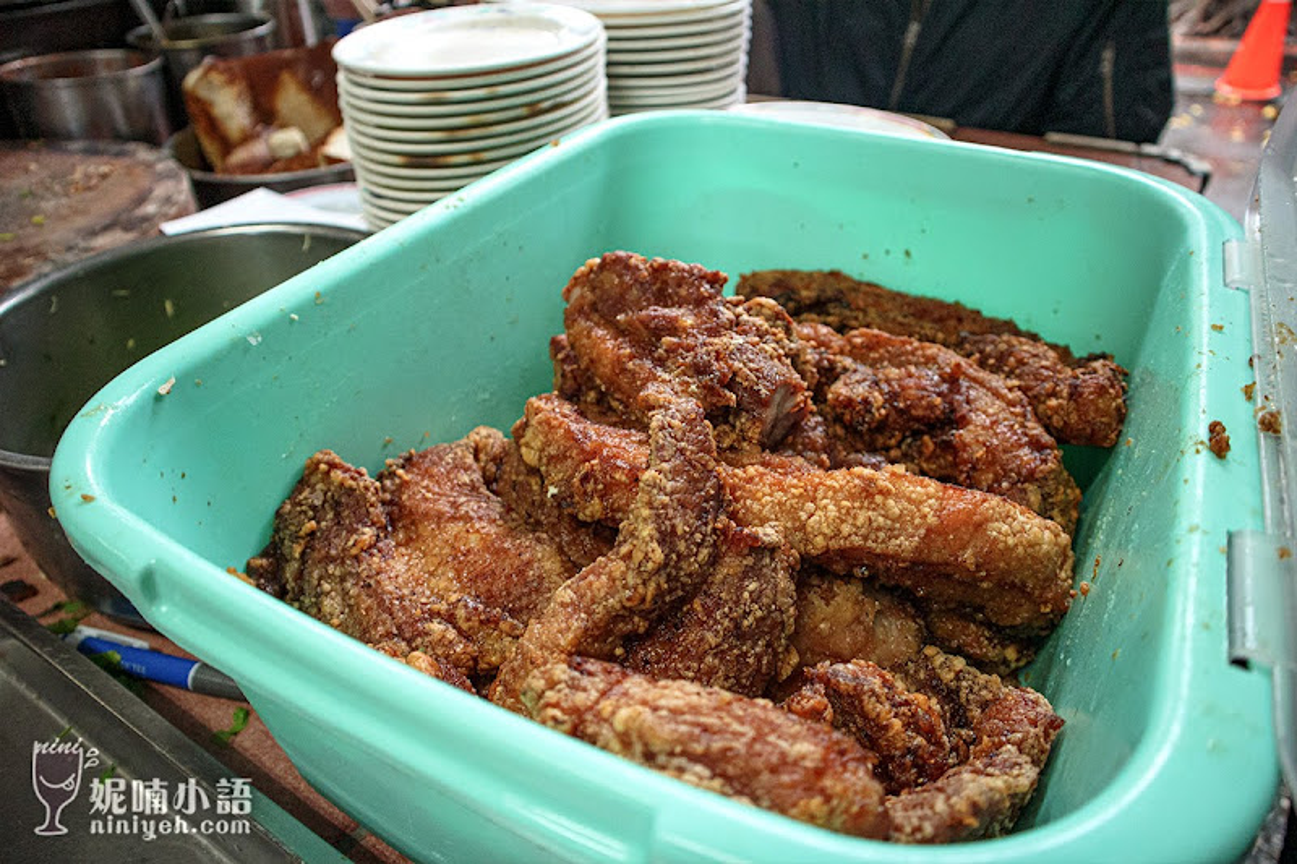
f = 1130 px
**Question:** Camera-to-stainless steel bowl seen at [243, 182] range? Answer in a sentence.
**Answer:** The stainless steel bowl seen at [243, 182] sits 834mm from the camera.

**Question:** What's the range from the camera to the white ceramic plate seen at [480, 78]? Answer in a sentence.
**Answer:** The depth of the white ceramic plate seen at [480, 78] is 612mm.

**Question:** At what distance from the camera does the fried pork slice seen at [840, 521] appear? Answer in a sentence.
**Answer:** The fried pork slice seen at [840, 521] is at a depth of 413mm.

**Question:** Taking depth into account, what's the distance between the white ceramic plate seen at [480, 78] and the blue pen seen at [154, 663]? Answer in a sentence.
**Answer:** Going straight from the white ceramic plate seen at [480, 78] to the blue pen seen at [154, 663] covers 339mm.

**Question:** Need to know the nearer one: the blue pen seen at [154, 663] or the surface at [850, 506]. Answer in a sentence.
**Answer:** Measured from the camera, the closer of the blue pen seen at [154, 663] and the surface at [850, 506] is the surface at [850, 506].

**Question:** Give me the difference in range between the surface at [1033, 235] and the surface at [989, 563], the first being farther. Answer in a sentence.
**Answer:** Seen from the camera, the surface at [1033, 235] lies further off than the surface at [989, 563] by about 126mm.

